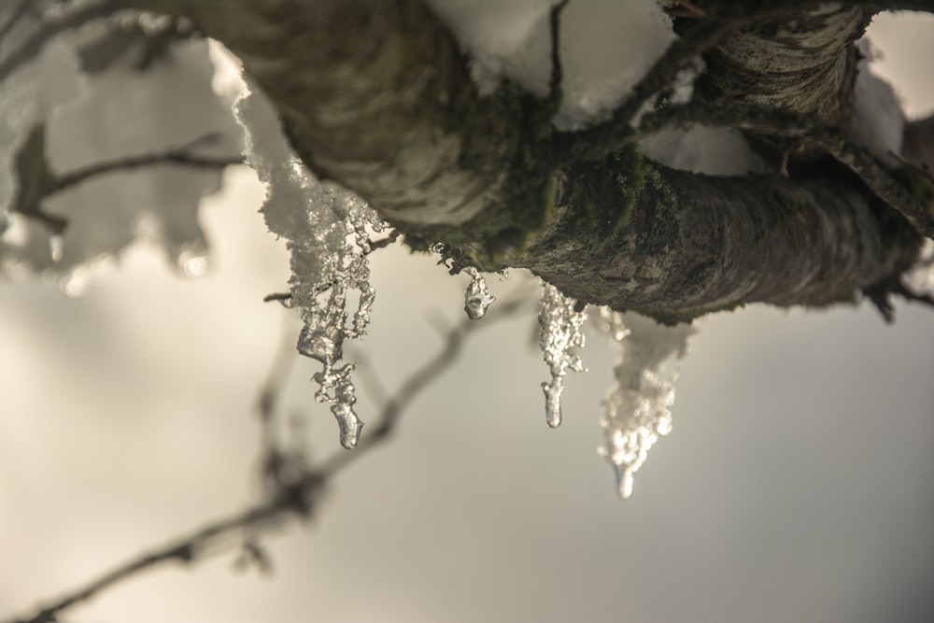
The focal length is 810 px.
The blurred branch at x=57, y=183 vs the thick tree branch at x=714, y=241, which is nearer the lens? Reply in plain English.
Should be the thick tree branch.
how far away is the point at x=489, y=152 from the camera in this shot
Give it in m. Reply in plain English.
I'd say 0.187m.
how far away is the point at x=640, y=243 from the camera in this shot
Give it in m. Reply in plain English.
I'd say 0.226m.
How far is the blurred branch at x=57, y=183 located from the point at x=360, y=95, in m? Reply in plain English.
Approximately 0.309m.
Report the depth value at the point at x=360, y=95. Give it in m. Reply in plain English.
Its depth is about 0.167m.
